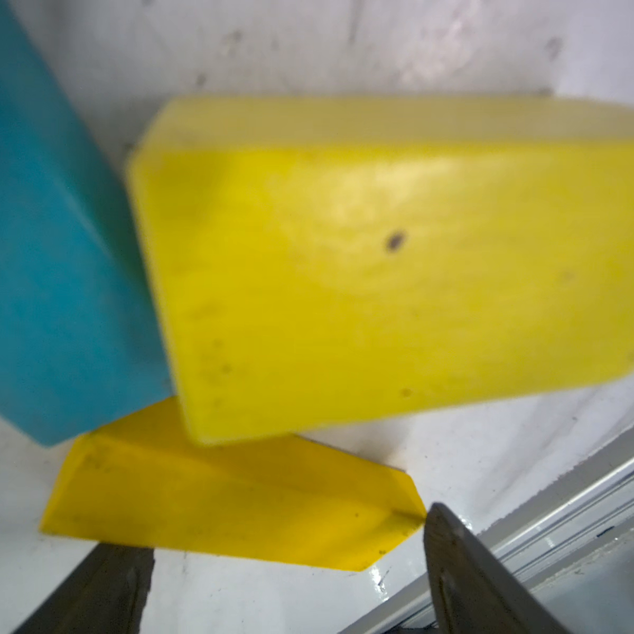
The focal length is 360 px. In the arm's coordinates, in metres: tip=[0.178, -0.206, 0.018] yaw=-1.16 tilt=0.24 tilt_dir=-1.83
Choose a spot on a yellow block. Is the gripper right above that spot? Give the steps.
Yellow block: pixel (288, 500)
Going straight down, the gripper lands at: (279, 519)
Gap right in the image: about 0.002 m
Gap up in the image: about 0.019 m
Image right, in the arm's axes = (cos(yaw), sin(yaw)) = (cos(-1.16), sin(-1.16)) = (0.399, -0.917)
Image up, in the arm's axes = (-sin(yaw), cos(yaw)) = (0.917, 0.399)
Move = gap right * image right + gap up * image up = 0.002 * (0.399, -0.917) + 0.019 * (0.917, 0.399) = (0.018, 0.006) m
Goal = tip + move = (0.178, -0.206) + (0.018, 0.006) = (0.196, -0.200) m
Distance to move = sqrt(0.018^2 + 0.006^2) = 0.019 m
Lined up (within 0.02 m)? 0.019 < 0.02, so yes
